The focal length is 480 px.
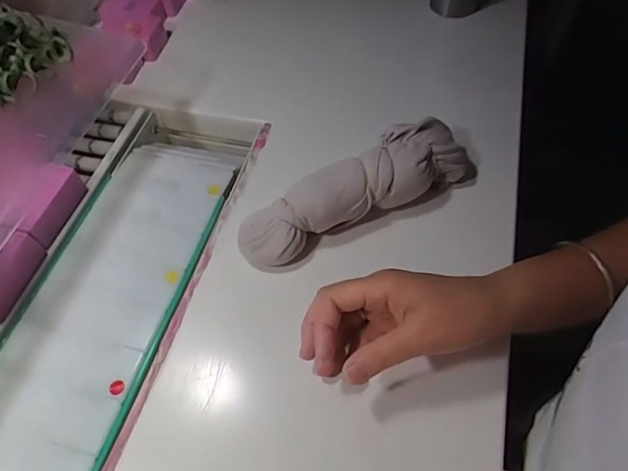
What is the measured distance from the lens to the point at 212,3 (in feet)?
2.205

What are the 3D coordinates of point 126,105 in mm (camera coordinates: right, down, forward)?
(-206, -142, 528)

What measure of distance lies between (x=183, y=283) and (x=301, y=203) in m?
0.120

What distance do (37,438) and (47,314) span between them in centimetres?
9.5

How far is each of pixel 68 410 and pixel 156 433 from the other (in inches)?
10.59

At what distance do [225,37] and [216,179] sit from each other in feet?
1.156

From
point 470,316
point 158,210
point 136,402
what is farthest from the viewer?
point 158,210

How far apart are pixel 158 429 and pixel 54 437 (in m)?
0.272

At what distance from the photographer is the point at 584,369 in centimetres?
29.9

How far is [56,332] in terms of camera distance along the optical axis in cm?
37.7

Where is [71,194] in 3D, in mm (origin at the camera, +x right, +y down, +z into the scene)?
(-226, -38, 448)

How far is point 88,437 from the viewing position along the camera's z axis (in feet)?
1.104

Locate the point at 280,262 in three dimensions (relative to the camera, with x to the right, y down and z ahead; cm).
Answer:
(-2.8, 2.3, 40.6)

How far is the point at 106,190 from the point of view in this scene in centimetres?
45.4

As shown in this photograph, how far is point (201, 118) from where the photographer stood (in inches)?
20.78

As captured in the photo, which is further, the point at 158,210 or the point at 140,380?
the point at 158,210

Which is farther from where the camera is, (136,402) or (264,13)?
(264,13)

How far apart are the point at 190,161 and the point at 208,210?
7.1cm

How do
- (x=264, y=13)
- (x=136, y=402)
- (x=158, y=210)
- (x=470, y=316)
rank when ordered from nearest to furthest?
(x=470, y=316), (x=136, y=402), (x=158, y=210), (x=264, y=13)

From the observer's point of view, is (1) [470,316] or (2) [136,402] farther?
(2) [136,402]

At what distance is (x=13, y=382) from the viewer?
0.360m

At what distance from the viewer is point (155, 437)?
0.585 metres

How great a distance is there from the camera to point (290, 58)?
0.796 meters
